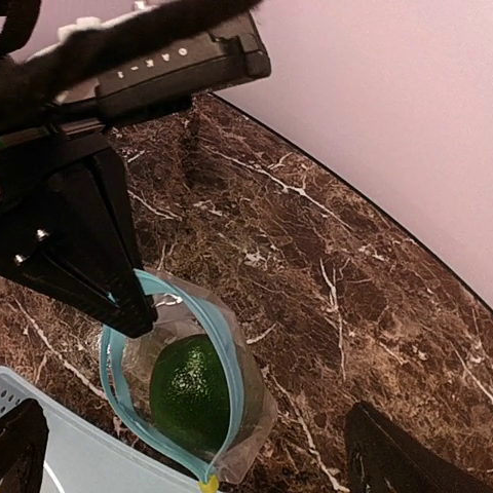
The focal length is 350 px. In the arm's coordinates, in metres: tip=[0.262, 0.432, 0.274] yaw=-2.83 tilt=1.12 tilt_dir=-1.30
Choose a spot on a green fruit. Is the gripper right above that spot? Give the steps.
Green fruit: pixel (189, 395)
Where the gripper would land: (184, 450)
Error right in the picture: about 0.001 m
Error up in the picture: about 0.023 m
Picture right, in the arm's axes = (cos(yaw), sin(yaw)) = (cos(-2.83), sin(-2.83)) = (-0.952, -0.307)
Picture up, in the arm's axes = (-sin(yaw), cos(yaw)) = (0.307, -0.952)
Move = error right * picture right + error up * picture up = 0.001 * (-0.952, -0.307) + 0.023 * (0.307, -0.952) = (0.006, -0.022) m
Goal = tip + move = (0.262, 0.432) + (0.006, -0.022) = (0.268, 0.410) m
Distance to move = sqrt(0.006^2 + (-0.022)^2) = 0.023 m
Lined up (within 0.02 m)? 0.023 >= 0.02, so no
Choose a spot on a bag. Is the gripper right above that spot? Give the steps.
Bag: pixel (129, 395)
Where the gripper would land: (184, 450)
Error right in the picture: about -0.029 m
Error up in the picture: about 0.028 m
Picture right, in the arm's axes = (cos(yaw), sin(yaw)) = (cos(-2.83), sin(-2.83)) = (-0.952, -0.307)
Picture up, in the arm's axes = (-sin(yaw), cos(yaw)) = (0.307, -0.952)
Move = error right * picture right + error up * picture up = -0.029 * (-0.952, -0.307) + 0.028 * (0.307, -0.952) = (0.036, -0.018) m
Goal = tip + move = (0.262, 0.432) + (0.036, -0.018) = (0.298, 0.414) m
Distance to move = sqrt(0.036^2 + (-0.018)^2) = 0.040 m
Lined up (within 0.02 m)? 0.040 >= 0.02, so no
